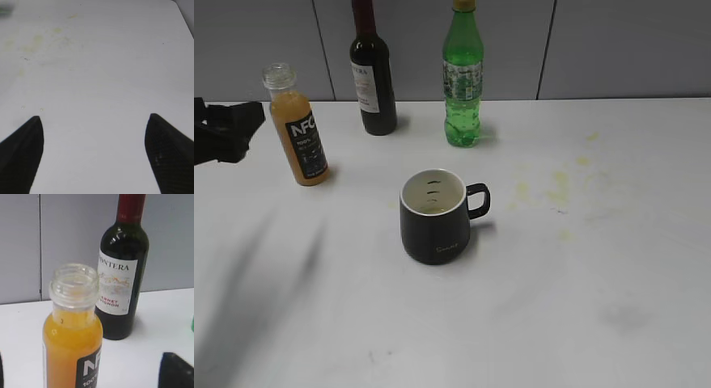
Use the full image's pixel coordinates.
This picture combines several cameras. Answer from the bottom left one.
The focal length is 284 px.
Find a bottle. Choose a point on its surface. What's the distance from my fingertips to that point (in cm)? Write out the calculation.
Where the fingertips would meet: pixel (80, 374), depth ≈ 12.0 cm
Bottle: pixel (71, 363), depth ≈ 21.4 cm
Forward = object depth − fingertip depth = 21.4 − 12.0 = 9.4 cm
Right of the fingertips ≈ -0.5 cm
Down from the fingertips ≈ 1.7 cm
Straight-line distance = √(forward² + right² + down²) = √(9.4² + (-0.5)² + 1.7²) = 9.6 cm
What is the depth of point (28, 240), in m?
0.413
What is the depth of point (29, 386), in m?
0.326
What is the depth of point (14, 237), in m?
0.406
